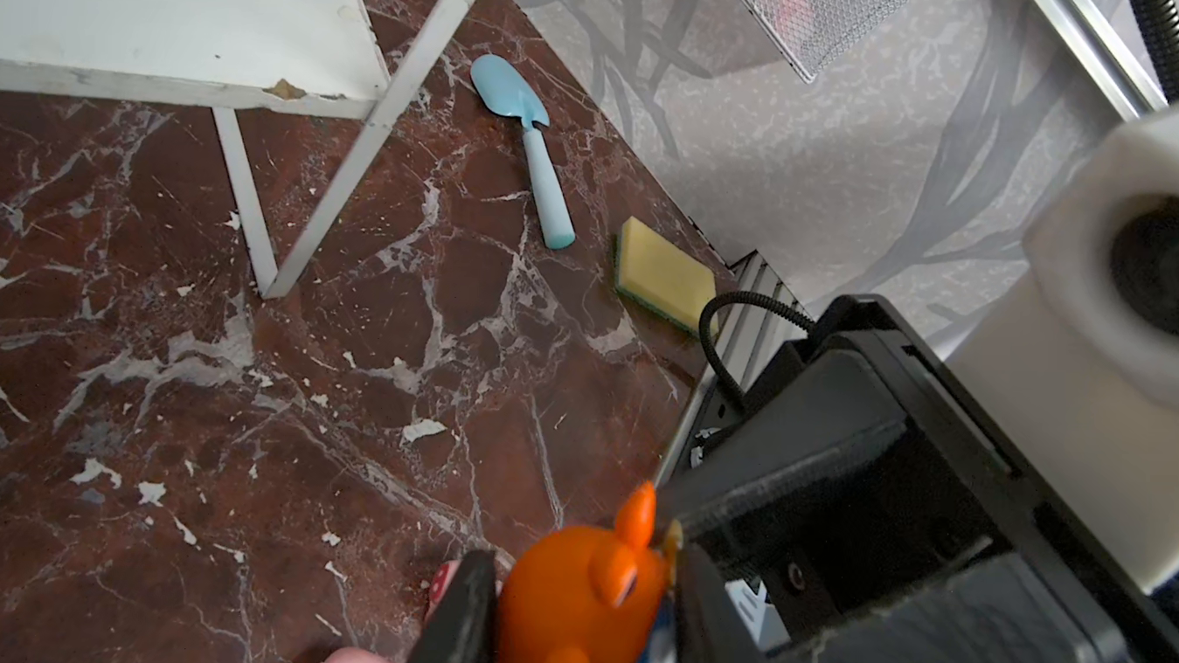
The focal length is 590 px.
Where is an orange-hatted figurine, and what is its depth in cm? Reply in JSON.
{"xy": [570, 634], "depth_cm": 7.8}
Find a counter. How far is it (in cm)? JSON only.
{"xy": [24, 363], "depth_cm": 25.5}
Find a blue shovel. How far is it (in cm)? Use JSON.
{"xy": [550, 200], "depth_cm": 49.8}
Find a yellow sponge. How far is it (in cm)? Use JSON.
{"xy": [659, 272], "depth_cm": 55.1}
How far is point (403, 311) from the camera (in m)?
0.385
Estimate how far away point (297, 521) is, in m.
0.292
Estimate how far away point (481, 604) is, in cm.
8.1
